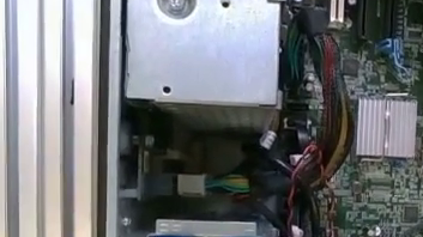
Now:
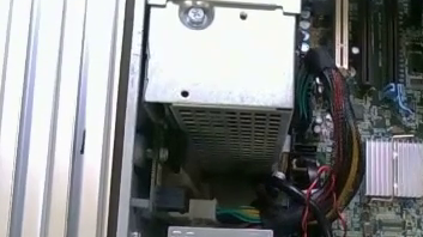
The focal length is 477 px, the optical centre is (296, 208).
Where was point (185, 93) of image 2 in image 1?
[167, 89]
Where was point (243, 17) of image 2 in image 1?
[226, 4]
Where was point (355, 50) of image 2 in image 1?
[351, 1]
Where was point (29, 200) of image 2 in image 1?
[23, 155]
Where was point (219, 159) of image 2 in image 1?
[209, 126]
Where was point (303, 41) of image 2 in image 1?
out of view
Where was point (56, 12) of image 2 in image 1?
out of view
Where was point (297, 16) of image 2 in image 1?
[283, 1]
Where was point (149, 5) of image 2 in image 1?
out of view
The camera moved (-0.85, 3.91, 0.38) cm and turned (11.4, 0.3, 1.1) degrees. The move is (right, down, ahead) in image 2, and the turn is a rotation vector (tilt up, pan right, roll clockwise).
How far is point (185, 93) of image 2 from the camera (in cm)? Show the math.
Same point in image 1: (167, 89)
Lens distortion: small
Corrected for the turn = (167, 89) rotated by (-11.4, -0.3, -1.1) degrees = (167, 189)
Parallax in y = 189 - 93 = 96 px
Pixels from centre = 189 - 208 = -19 px
Depth = (focal length * move down - pixels from centre * move ahead) / parallax = (477 * 3.91 - (-19) * 0.38) / 96 = (1865.07 - (-7.22)) / 96 = 1872.29 / 96 = 19.5 cm
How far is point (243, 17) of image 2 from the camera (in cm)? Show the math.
Same point in image 1: (226, 4)
Lens distortion: small
Corrected for the turn = (226, 4) rotated by (-11.4, -0.3, -1.1) degrees = (225, 110)
Parallax in y = 110 - 17 = 93 px
Pixels from centre = 110 - 208 = -98 px
Depth = (focal length * move down - pixels from centre * move ahead) / parallax = (477 * 3.91 - (-98) * 0.38) / 93 = (1865.07 - (-37.24)) / 93 = 1902.31 / 93 = 20.5 cm
